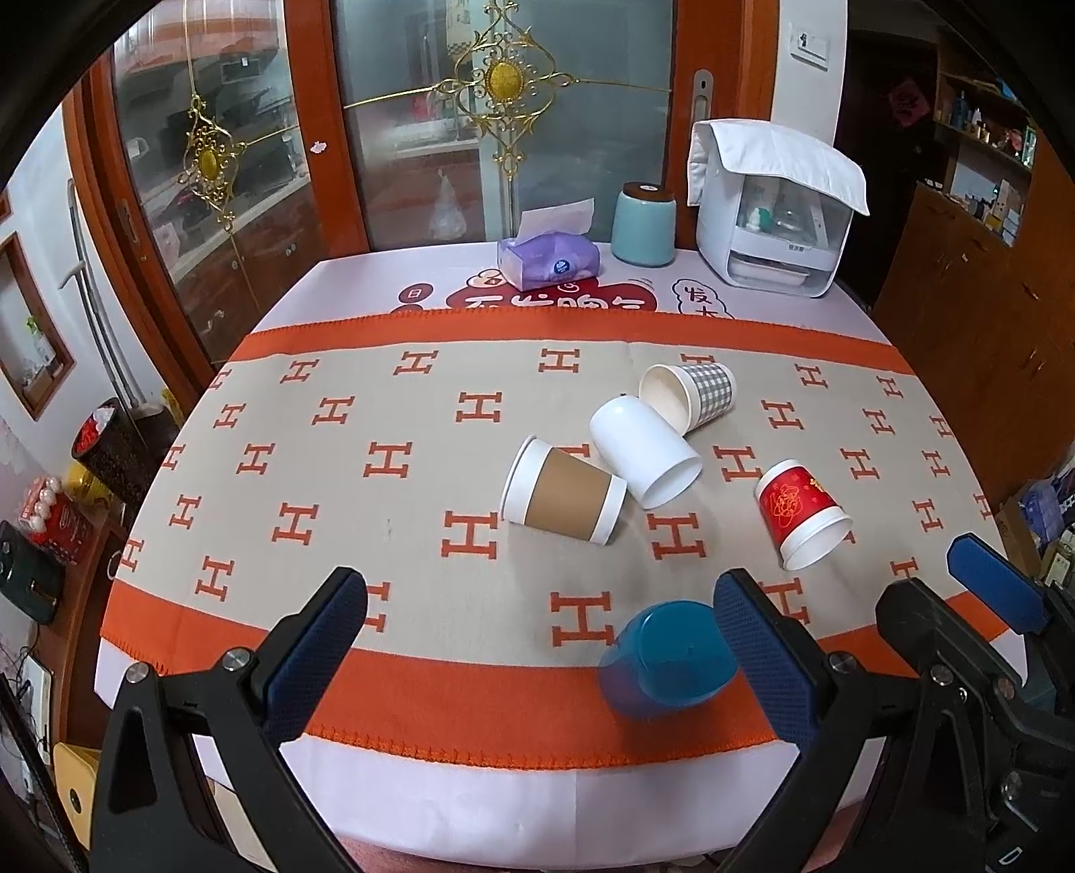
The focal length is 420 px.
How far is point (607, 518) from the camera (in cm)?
29.4
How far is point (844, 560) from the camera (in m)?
0.304
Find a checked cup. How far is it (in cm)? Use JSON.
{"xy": [696, 397], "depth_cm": 35.6}
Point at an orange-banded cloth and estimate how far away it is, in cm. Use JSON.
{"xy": [336, 430], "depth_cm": 41.7}
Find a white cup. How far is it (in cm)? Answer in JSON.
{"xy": [642, 450], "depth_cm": 32.6}
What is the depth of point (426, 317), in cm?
54.9
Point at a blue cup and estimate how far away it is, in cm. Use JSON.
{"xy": [666, 659], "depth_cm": 18.3}
